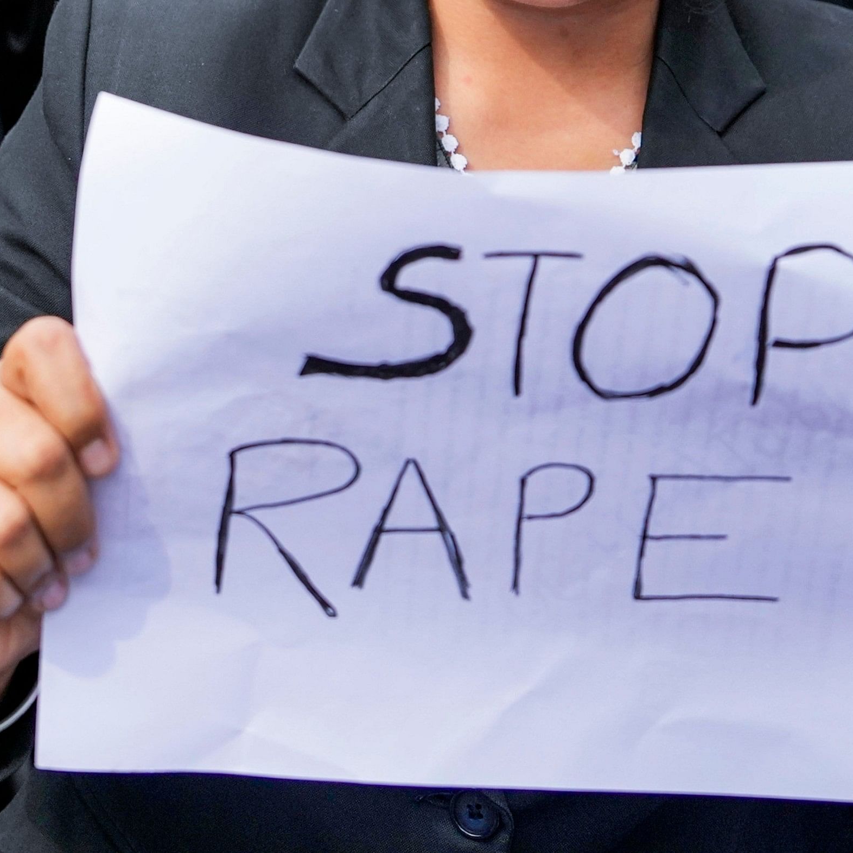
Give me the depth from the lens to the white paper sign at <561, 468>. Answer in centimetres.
around 57.5 cm
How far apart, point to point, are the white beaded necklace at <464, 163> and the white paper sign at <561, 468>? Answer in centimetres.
around 19.2 cm
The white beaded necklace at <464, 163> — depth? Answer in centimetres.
around 72.8 cm
